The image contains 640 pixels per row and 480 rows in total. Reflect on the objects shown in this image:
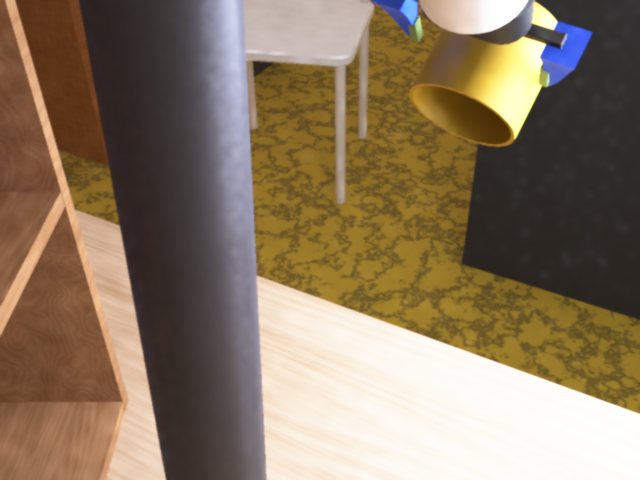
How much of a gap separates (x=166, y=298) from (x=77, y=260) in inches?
14.08

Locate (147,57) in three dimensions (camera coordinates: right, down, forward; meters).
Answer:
(-0.053, -0.056, 0.219)

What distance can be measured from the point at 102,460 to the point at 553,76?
0.51 meters

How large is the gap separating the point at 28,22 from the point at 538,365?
1696 mm

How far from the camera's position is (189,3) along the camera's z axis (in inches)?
8.37

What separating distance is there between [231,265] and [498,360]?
1.44 meters

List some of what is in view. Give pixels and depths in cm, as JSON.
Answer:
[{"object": "mug", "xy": [481, 80], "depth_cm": 50.3}]

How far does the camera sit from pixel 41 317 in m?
0.64

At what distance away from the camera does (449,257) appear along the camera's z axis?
191.0cm

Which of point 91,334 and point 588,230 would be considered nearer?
point 91,334

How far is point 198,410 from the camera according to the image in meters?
0.31

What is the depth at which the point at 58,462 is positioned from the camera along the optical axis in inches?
26.03

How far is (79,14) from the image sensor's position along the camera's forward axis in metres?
2.02

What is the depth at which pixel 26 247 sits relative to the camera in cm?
50.4

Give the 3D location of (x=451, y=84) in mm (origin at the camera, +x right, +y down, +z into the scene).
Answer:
(93, -110, 506)

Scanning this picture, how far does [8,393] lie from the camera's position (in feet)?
2.33

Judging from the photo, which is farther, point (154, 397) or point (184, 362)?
point (154, 397)

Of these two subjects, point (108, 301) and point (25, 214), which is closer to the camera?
point (25, 214)
